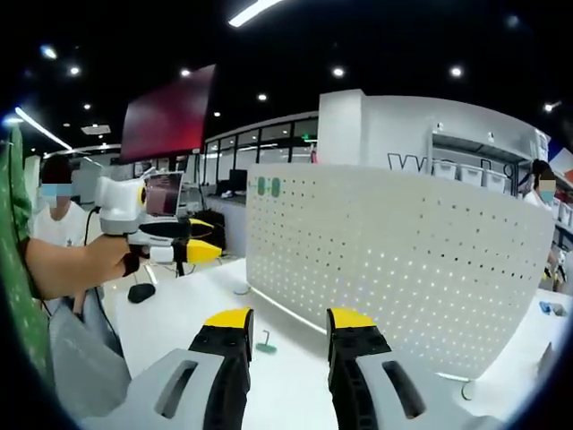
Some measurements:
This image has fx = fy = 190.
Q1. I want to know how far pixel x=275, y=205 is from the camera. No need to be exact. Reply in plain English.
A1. Pixel x=275, y=205 lies at roughly 44 cm from the camera.

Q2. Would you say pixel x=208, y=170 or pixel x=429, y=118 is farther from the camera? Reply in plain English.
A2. From the camera's viewpoint, the farther of pixel x=208, y=170 and pixel x=429, y=118 is pixel x=208, y=170.

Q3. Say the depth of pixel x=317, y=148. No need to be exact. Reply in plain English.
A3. The estimated depth of pixel x=317, y=148 from the camera is 277 cm.

